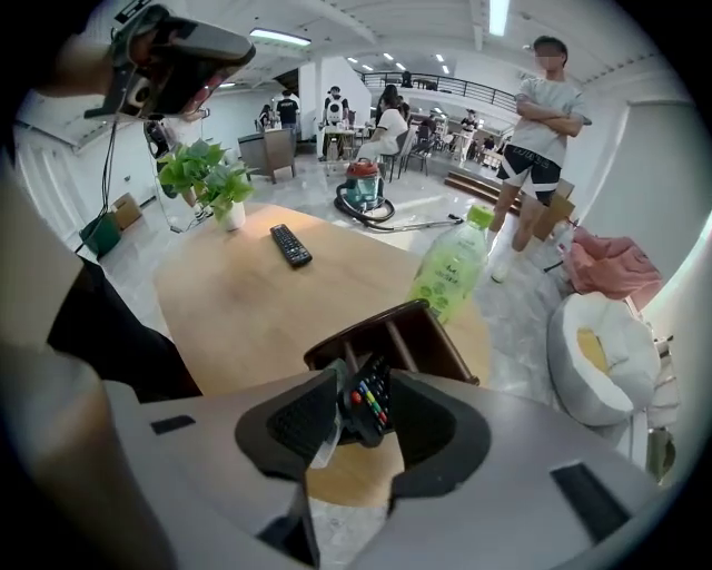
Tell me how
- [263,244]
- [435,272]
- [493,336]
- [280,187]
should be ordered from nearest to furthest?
[435,272] → [263,244] → [493,336] → [280,187]

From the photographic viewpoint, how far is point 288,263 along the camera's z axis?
14.72 inches

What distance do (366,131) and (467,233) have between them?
5.239m

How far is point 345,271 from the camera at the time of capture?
1.197 feet

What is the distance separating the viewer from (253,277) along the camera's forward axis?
0.339 metres

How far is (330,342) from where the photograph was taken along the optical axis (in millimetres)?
164

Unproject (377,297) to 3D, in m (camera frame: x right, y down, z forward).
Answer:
(0.037, 0.022, 0.323)

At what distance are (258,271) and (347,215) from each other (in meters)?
1.309

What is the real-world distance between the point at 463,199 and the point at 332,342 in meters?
2.887

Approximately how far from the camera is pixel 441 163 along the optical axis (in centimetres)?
280.5

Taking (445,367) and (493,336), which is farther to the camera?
(493,336)

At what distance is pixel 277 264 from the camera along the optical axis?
1.215 feet

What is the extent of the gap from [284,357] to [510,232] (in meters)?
2.576

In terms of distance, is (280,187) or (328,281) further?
(280,187)

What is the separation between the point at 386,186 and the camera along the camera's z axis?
2129 millimetres

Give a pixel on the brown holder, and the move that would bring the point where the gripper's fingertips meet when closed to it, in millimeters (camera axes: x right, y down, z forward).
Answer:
(439, 340), offset (91, 3, 53)

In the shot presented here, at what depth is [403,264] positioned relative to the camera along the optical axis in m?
0.389

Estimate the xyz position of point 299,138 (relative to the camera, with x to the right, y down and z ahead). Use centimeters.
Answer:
(-177.7, -448.6, 394.3)

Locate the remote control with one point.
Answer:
[369,404]
